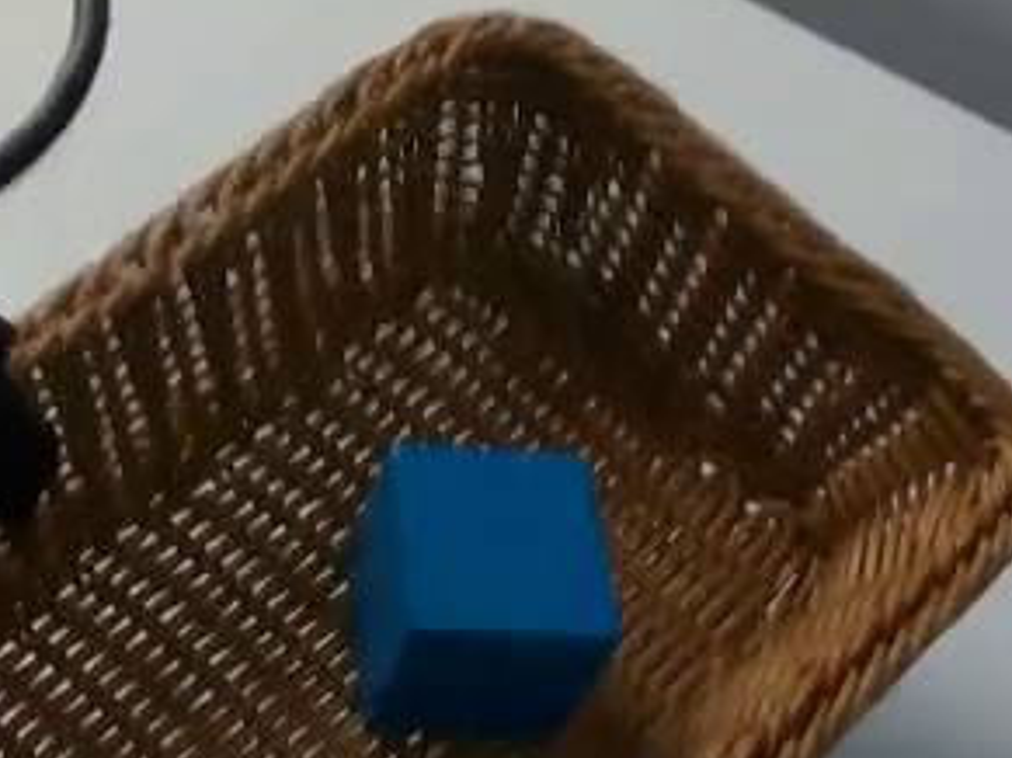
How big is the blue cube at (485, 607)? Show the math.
True size ~ 7.1 cm
Edges: (485, 450), (485, 738)
Size in the image = 738 - 450 = 288 px
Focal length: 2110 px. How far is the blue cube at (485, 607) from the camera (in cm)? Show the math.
Distance = focal length * true size / size in the image = 2110 * 7.1 / 288 = 52.0 cm
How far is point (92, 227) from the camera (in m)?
0.745
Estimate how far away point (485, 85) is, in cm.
56.6
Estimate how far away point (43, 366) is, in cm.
48.0
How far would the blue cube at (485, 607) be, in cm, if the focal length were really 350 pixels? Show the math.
Distance = focal length * true size / size in the image = 350 * 7.1 / 288 = 8.6 cm
